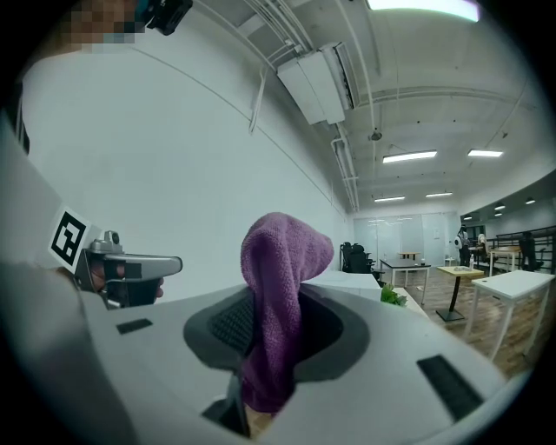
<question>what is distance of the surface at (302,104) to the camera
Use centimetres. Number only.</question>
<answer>131.6</answer>
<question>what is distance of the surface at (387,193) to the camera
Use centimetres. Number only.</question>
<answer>432.8</answer>
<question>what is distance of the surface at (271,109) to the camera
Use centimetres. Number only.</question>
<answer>121.1</answer>
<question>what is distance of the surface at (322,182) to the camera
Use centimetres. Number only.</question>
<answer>249.0</answer>
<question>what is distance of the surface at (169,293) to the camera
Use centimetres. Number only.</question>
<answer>43.1</answer>
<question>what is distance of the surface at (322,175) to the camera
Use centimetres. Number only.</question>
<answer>258.2</answer>
